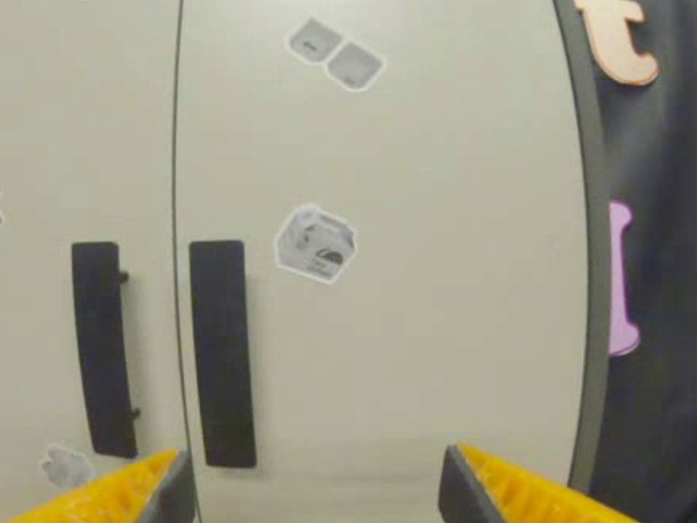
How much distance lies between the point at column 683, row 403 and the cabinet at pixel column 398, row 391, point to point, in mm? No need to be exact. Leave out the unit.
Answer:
856
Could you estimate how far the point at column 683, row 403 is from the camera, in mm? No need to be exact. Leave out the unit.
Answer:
823
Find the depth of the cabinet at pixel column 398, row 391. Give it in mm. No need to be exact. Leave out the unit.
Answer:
300
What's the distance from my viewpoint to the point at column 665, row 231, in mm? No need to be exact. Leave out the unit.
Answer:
820
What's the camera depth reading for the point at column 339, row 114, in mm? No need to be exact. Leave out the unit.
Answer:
294
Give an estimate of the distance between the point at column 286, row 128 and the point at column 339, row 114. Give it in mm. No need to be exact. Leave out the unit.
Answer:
33
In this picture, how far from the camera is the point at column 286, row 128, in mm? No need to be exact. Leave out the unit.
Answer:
294
